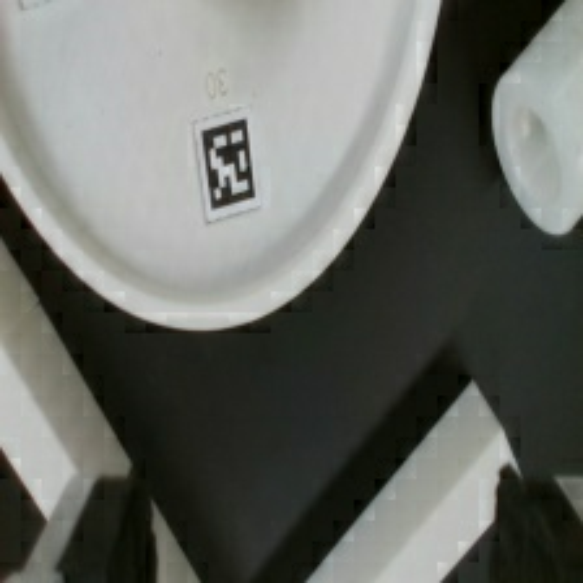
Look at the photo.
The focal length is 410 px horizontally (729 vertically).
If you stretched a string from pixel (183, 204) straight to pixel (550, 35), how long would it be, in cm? 15.5
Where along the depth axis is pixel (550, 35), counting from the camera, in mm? 159
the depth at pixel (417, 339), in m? 0.205
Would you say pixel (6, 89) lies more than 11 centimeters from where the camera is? Yes.
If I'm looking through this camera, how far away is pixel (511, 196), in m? 0.195
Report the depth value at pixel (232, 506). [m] 0.216
